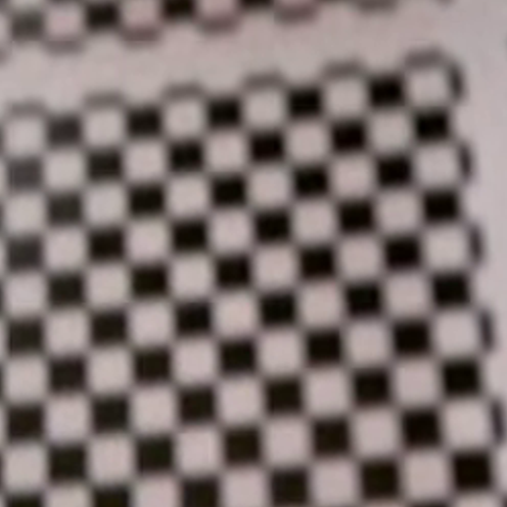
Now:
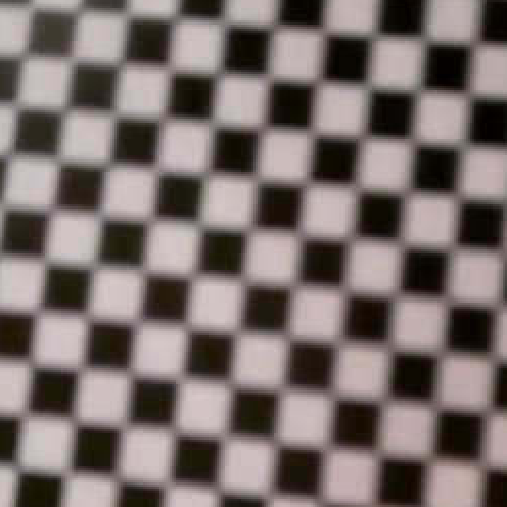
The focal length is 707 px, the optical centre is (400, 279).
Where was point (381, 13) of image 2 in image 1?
[173, 238]
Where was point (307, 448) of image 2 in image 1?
out of view
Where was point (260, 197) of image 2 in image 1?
[93, 408]
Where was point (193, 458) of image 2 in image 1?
out of view
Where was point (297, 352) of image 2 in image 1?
out of view
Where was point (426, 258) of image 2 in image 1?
[239, 433]
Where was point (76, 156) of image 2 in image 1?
out of view
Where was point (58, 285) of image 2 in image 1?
out of view
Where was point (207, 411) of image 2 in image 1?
out of view
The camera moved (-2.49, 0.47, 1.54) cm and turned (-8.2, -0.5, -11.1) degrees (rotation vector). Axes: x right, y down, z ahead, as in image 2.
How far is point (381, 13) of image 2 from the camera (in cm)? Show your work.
In image 1: (173, 238)
Lens distortion: small
With the camera's turn undone = (173, 238) rotated by (8.2, 0.5, 11.1) degrees = (197, 92)
Parallax in x = 197 − 381 = -184 px
Pixels from centre = 197 − 400 = -203 px
Depth = (focal length × move right − pixels from centre × move ahead) ÷ parallax = (707 × (-2.49) − (-203) × 1.54) ÷ (-184) = (-1760.43 − (-312.62)) ÷ (-184) = -1447.81 ÷ (-184) = 7.9 cm
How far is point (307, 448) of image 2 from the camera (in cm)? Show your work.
In image 1: out of view, so can't triangulate
Depth by eye ≈ 7.7 cm
